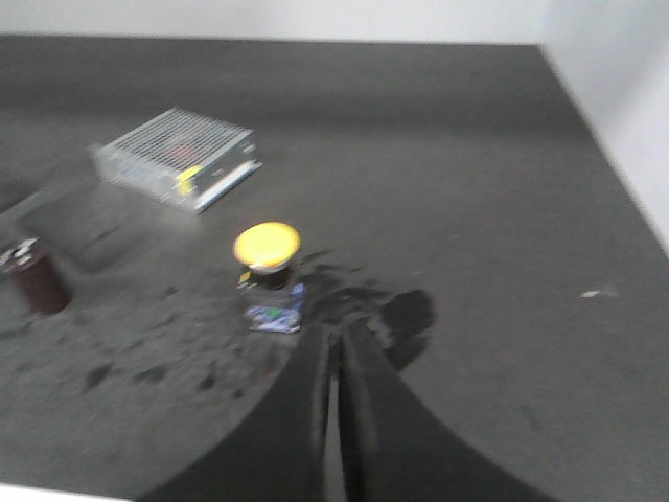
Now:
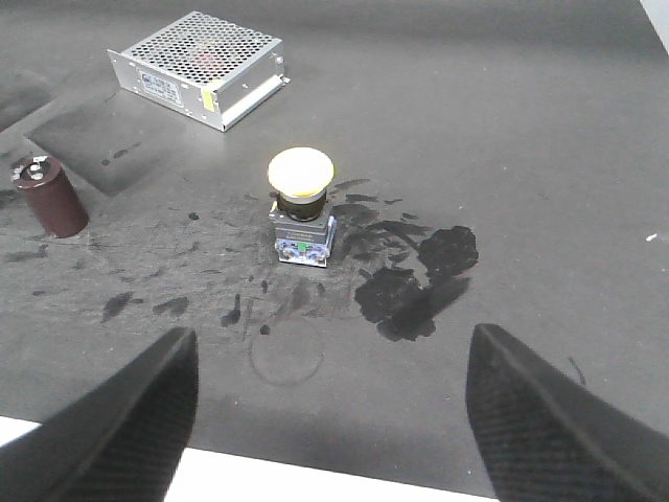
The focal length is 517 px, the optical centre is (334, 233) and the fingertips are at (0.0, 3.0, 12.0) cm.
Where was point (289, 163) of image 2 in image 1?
[256, 237]
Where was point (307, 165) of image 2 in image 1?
[272, 237]
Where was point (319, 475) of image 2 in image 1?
out of view
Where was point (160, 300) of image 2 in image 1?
[139, 370]
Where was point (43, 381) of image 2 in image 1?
[27, 450]
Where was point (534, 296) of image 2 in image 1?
[489, 351]
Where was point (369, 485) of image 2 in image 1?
out of view
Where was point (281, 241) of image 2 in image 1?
[253, 309]
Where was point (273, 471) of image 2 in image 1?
out of view
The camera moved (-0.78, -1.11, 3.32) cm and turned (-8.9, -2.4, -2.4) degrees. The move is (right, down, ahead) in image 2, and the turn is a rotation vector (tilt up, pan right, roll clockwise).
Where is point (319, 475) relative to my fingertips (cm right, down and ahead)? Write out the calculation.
In image 1: out of view, so can't triangulate
Estimated depth ~ 24.2 cm
Right of the camera = (x - centre x) * depth / focal length = (319 - 334) * 24.2 / 517 = -0.7 cm
Down from the camera = (y - centre y) * depth / focal length = (475 - 233) * 24.2 / 517 = 11.3 cm
Offset = (right, down, depth) - fingertips = (-0.7, 11.3, 24.2) - (0.0, 3.0, 12.0) = (-0.7, 8.3, 12.2) cm
Between the fingers? no
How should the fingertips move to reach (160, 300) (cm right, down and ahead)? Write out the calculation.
In image 1: (139, 370)
Lens distortion: small
With the camera's turn undone = (139, 370) rotated by (8.9, 2.4, 2.4) degrees = (165, 278)
Disparity in y = 278 - 300 = -22 px
Pixels from centre = 278 - 233 = 45 px
Depth = (focal length * move down - pixels from centre * move ahead) / disparity = (517 * (-1.11) - 45 * 3.32) / (-22) = (-573.87 - 149.4) / (-22) = -723.27 / (-22) = 32.9 cm
Right of the camera = (x - centre x) * depth / focal length = (160 - 334) * 32.9 / 517 = -11.1 cm
Down from the camera = (y - centre y) * depth / focal length = (300 - 233) * 32.9 / 517 = 4.3 cm
Offset = (right, down, depth) - fingertips = (-11.1, 4.3, 32.9) - (0.0, 3.0, 12.0) = (-11.1, 1.3, 20.9) cm
Between the fingers? no
